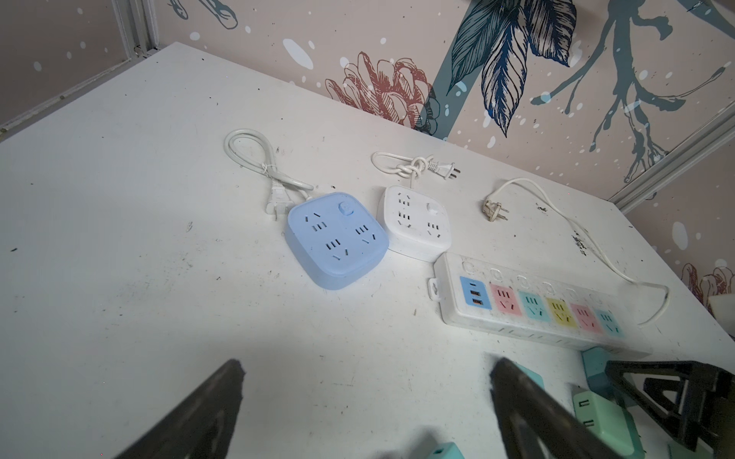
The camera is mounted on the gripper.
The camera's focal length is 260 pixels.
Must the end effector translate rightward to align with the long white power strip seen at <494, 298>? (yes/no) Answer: Yes.
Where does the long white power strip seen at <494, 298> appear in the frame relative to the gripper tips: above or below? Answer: Above.
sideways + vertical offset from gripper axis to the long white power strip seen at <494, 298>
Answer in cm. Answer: Right by 14.9cm / down by 11.6cm.
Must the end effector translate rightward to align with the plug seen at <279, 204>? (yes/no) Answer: No.
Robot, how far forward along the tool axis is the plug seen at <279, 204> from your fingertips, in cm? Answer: 21.5cm.
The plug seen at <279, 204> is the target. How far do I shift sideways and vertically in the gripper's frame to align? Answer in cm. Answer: Left by 9.6cm / down by 2.7cm.
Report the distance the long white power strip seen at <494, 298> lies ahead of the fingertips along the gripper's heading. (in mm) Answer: 165mm.
